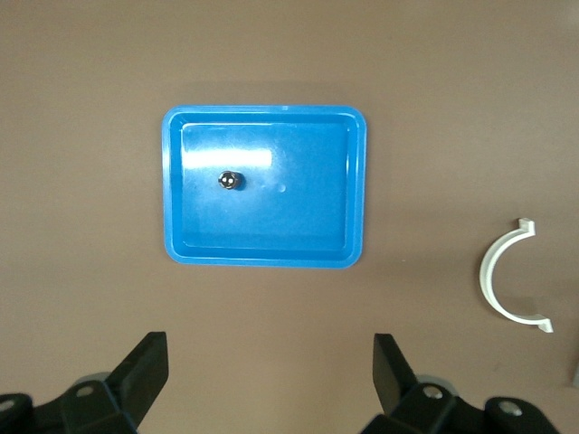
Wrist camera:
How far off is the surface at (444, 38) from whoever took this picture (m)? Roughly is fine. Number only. 0.56
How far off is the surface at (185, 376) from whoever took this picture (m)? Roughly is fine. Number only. 0.65
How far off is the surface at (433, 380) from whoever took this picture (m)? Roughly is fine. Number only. 0.63
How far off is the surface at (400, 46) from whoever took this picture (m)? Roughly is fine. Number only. 0.57
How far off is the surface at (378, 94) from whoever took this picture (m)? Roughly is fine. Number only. 0.58
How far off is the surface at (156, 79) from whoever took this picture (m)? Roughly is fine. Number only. 0.59
